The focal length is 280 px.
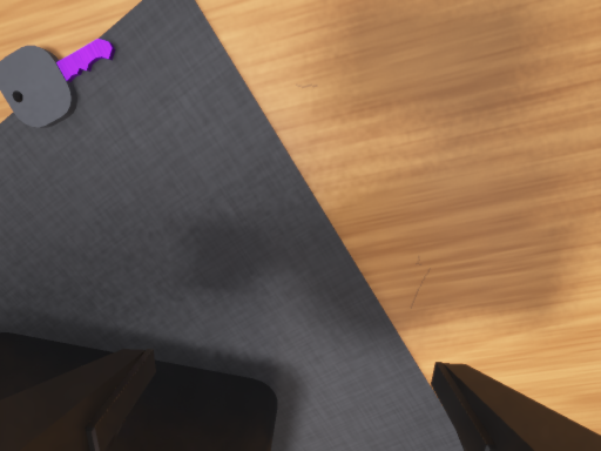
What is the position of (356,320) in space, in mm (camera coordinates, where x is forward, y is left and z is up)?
(119, -24, -41)

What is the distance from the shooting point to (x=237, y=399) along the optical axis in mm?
117

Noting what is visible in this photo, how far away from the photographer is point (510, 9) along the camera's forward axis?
0.089 meters

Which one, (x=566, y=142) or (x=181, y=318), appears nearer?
(x=566, y=142)

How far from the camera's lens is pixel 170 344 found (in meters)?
0.127

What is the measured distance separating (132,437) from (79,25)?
14.6 cm

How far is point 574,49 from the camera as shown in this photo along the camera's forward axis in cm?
9.1

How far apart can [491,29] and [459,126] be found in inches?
1.20

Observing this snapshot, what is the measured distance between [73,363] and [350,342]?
0.398 ft

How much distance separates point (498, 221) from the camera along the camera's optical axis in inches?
4.17

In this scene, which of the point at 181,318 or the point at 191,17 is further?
the point at 181,318

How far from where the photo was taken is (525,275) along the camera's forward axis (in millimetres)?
111

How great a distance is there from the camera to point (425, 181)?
104 mm

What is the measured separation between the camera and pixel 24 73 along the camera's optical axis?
0.324 ft

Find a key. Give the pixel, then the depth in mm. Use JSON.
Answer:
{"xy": [47, 81], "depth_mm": 99}

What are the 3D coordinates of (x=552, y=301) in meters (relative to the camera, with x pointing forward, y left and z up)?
(0.113, -0.102, -0.031)

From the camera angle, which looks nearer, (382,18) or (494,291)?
(382,18)

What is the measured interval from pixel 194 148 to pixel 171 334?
3.28 inches
